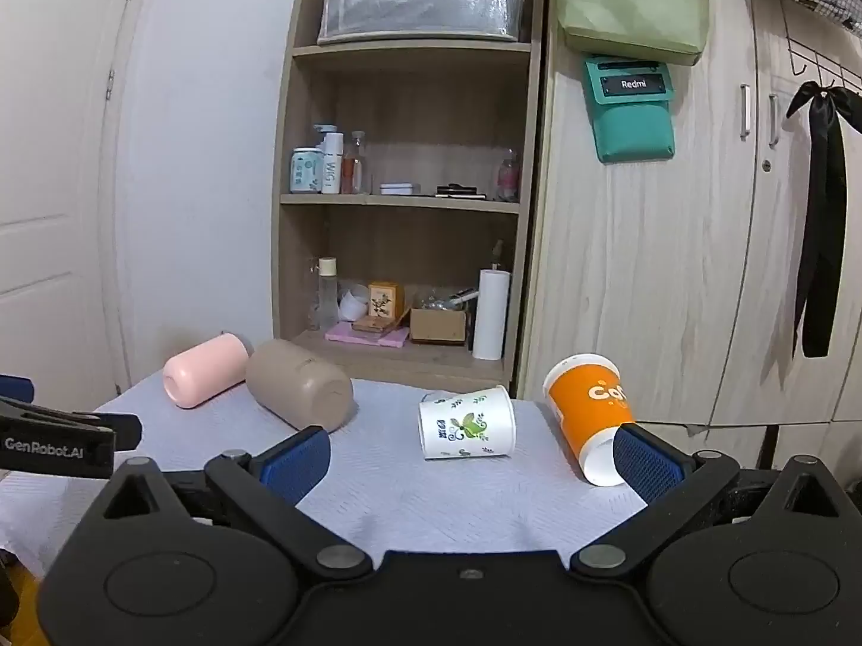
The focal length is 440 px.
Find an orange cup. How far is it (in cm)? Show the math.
Pixel: (586, 395)
Edge pixels: (564, 435), (628, 403)
Size in the image = √((628 − 564)² + (435 − 403)²) = 72 px
Real size ≈ 6.9 cm
Distance from the camera = focal length × real size / size in the image = 440 × 6.9 / 72 = 42.2 cm
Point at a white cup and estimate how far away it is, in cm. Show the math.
Pixel: (476, 422)
Edge pixels: (419, 427), (514, 419)
Size in the image = √((514 − 419)² + (427 − 419)²) = 95 px
Real size ≈ 8.3 cm
Distance from the camera = focal length × real size / size in the image = 440 × 8.3 / 95 = 38.4 cm
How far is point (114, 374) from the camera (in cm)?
118.5
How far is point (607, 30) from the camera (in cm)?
51.8
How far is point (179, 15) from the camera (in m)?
0.94
